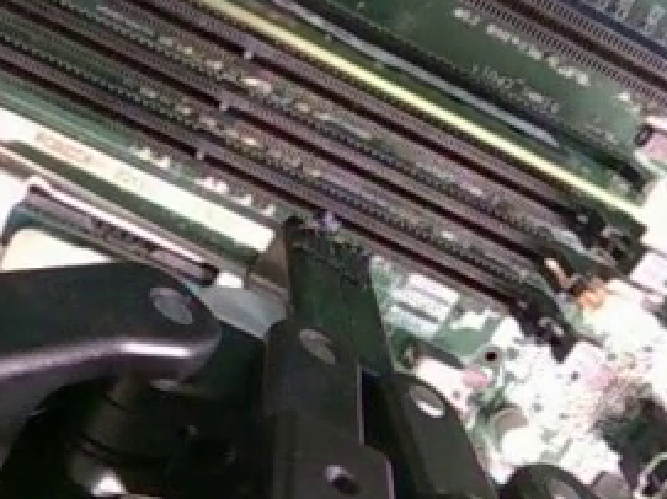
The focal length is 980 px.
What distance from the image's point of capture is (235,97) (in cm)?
17.6

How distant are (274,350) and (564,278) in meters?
0.085

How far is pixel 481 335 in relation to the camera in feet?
0.667

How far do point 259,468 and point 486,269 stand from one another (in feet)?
0.360

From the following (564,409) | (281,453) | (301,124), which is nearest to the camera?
(281,453)

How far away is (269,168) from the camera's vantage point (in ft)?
0.600

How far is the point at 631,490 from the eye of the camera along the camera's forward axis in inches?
8.68

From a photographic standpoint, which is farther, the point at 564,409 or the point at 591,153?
the point at 564,409

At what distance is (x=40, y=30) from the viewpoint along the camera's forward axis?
0.555ft

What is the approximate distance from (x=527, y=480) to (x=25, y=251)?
0.106 m

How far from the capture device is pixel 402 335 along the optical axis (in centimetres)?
20.2

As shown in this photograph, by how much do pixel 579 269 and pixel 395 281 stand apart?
0.035 meters

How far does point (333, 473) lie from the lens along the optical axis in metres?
0.093

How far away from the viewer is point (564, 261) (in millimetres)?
189

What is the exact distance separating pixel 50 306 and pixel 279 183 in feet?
0.289

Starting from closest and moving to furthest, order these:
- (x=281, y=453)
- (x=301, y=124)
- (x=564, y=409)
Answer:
(x=281, y=453) → (x=301, y=124) → (x=564, y=409)

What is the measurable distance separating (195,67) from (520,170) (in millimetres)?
62

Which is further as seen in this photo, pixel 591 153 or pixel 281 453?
pixel 591 153

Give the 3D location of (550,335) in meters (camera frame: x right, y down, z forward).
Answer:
(0.040, 0.017, 0.188)

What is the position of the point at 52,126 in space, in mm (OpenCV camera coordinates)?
(-53, -23, 181)

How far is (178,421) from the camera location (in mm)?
109

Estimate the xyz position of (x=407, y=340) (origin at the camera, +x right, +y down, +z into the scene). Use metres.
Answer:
(0.015, 0.019, 0.203)
